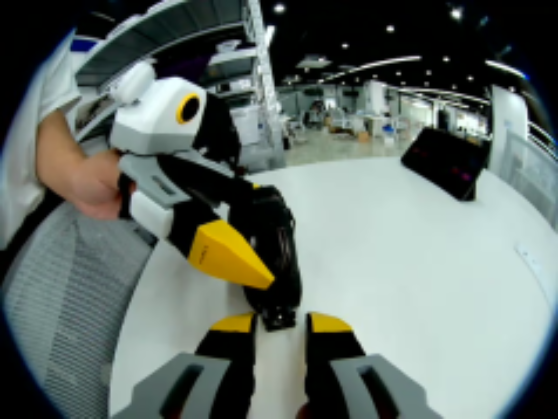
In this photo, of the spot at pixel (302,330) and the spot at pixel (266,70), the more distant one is the spot at pixel (266,70).
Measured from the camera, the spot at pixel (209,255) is 0.09 m away.
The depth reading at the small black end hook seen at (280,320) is 0.13 m.
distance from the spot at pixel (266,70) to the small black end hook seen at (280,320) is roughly 0.94 m
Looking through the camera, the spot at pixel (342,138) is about 3.82 m away.
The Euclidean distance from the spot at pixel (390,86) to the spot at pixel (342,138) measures 2.92 m.
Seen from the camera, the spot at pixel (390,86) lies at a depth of 3.78 m.
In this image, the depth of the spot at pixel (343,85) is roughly 4.48 m.
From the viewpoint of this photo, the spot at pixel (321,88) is 4.60 m away.
